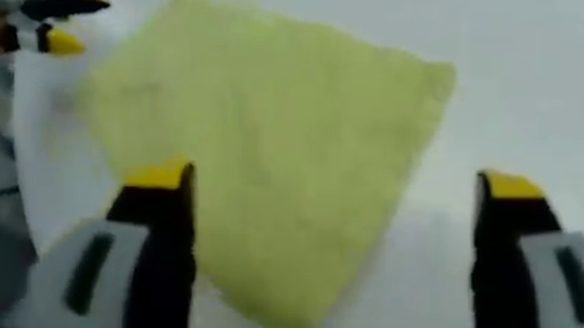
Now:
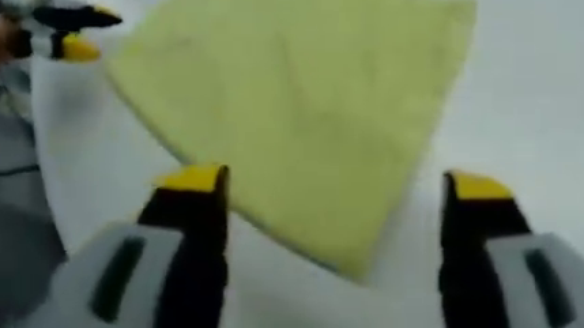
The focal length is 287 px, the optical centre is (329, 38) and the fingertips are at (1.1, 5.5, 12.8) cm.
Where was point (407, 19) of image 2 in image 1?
[376, 87]
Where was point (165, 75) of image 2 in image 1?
[132, 114]
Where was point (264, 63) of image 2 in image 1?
[225, 122]
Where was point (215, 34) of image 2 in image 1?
[181, 79]
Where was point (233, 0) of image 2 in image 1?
[201, 42]
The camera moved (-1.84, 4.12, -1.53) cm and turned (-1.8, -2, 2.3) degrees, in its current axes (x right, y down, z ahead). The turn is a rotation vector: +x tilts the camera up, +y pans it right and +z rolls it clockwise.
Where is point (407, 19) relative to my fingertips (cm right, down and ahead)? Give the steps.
In image 1: (376, 87)
Lens distortion: small
Without the rotation = (376, 87) rotated by (1.8, 2, -2.3) degrees = (388, 76)
Parallax in y = 76 - 19 = 57 px
Pixels from centre = 76 - 38 = 38 px
Depth = (focal length × move down - pixels from centre × move ahead) / parallax = (287 × 4.12 - 38 × (-1.53)) / 57 = (1182.44 - (-58.14)) / 57 = 1240.58 / 57 = 21.8 cm
Right of the camera ≈ 6.1 cm
Down from the camera ≈ -1.4 cm
Offset = (right, down, depth) - fingertips = (6.1, -1.4, 21.8) - (1.1, 5.5, 12.8) = (5.0, -6.9, 9.0) cm
Between the fingers? no
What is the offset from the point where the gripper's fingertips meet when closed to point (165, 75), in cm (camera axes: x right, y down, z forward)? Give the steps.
In image 1: (132, 114)
Lens distortion: too large to triangulate
Depth by eye ≈ 24.6 cm
Right of the camera ≈ -16.0 cm
Down from the camera ≈ 3.6 cm
Offset = (right, down, depth) - fingertips = (-16.0, 3.6, 24.6) - (1.1, 5.5, 12.8) = (-17.1, -1.9, 11.8) cm
Between the fingers? no
